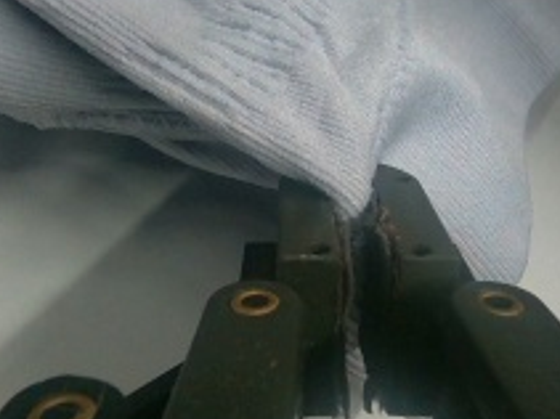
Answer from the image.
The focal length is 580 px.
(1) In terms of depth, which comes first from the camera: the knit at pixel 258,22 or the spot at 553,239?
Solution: the knit at pixel 258,22
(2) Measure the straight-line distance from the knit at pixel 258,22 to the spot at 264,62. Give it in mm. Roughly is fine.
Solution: ~9 mm
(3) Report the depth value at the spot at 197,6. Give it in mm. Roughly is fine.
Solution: ~100 mm
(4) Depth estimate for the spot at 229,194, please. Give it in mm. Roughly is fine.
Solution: ~152 mm
